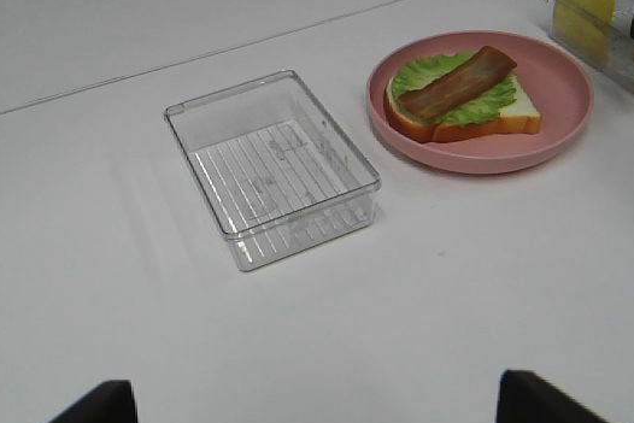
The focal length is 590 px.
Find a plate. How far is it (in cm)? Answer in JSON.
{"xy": [559, 88], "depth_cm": 58.4}
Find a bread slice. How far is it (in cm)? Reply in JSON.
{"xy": [520, 117], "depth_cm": 54.7}
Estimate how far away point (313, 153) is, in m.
0.57
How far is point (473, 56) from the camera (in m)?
0.60
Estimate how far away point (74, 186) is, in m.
0.57
